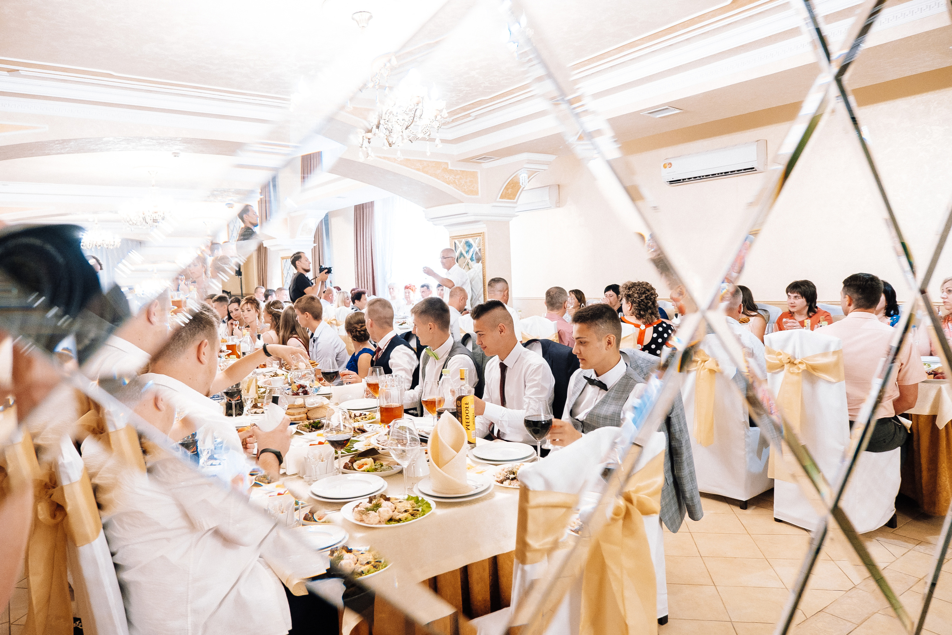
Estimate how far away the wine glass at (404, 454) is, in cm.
187.7
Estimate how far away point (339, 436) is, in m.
2.027
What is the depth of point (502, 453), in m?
2.184
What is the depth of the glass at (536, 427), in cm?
213.2
